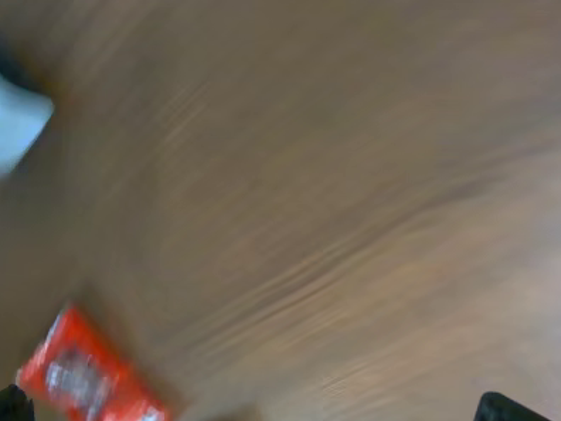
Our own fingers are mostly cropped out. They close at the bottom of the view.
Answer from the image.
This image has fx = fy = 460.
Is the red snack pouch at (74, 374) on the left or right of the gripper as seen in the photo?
left
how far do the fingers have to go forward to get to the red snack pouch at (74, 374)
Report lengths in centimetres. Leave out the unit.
28.9
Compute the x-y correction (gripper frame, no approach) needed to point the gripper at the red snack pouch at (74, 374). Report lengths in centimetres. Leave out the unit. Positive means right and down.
(-17.8, 23.6)
